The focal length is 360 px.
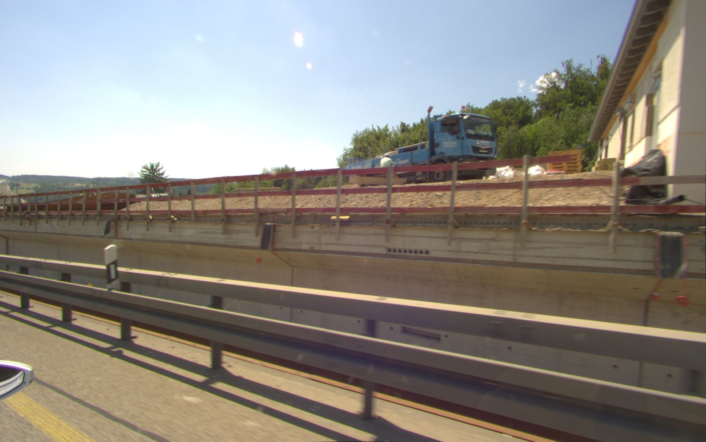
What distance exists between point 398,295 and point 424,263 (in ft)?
6.41

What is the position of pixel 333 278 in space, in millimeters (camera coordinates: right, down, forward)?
(-667, 1624, 12026)

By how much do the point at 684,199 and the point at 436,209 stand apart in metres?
4.57

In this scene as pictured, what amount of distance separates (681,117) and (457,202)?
15.9 feet

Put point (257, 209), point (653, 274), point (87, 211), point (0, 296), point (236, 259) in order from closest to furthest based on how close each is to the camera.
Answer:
point (653, 274) → point (0, 296) → point (257, 209) → point (236, 259) → point (87, 211)

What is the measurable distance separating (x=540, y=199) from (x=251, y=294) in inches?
414

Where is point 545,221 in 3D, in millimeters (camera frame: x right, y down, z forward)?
(4164, -126, 7807)

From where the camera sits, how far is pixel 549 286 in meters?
8.46

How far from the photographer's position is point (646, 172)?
742cm

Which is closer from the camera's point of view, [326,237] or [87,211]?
[326,237]

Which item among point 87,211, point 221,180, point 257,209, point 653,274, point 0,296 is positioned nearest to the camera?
point 653,274

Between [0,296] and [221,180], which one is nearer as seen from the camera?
[0,296]

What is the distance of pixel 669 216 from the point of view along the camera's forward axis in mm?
6751

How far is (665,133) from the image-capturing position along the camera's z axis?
8075 mm

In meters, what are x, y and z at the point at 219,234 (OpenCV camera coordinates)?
(-4.94, 0.24, 13.30)

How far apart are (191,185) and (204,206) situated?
2872 millimetres

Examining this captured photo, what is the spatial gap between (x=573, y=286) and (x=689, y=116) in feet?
12.6

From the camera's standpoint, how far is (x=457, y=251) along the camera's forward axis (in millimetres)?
8783

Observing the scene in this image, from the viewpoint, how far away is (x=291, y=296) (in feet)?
42.7

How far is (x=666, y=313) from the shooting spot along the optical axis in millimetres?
7655

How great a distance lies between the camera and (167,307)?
56.0ft

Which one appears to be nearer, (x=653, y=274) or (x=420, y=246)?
(x=653, y=274)

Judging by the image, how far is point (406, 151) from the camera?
17.8m
